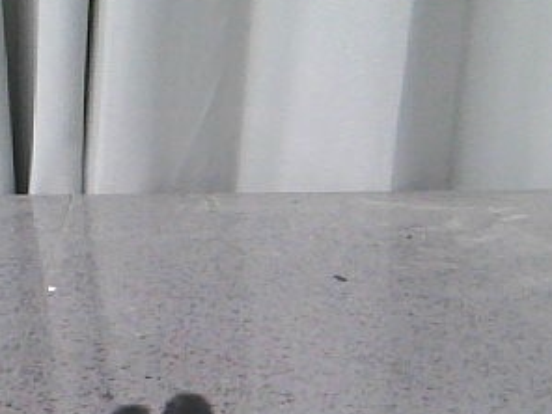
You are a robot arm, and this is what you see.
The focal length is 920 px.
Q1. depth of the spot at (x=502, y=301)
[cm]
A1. about 50.1cm

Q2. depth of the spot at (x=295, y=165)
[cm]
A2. about 73.0cm

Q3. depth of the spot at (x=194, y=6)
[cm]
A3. about 68.2cm

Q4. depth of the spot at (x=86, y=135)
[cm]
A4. about 68.3cm

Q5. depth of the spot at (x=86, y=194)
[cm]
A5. about 68.2cm

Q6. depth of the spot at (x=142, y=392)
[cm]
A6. about 38.1cm

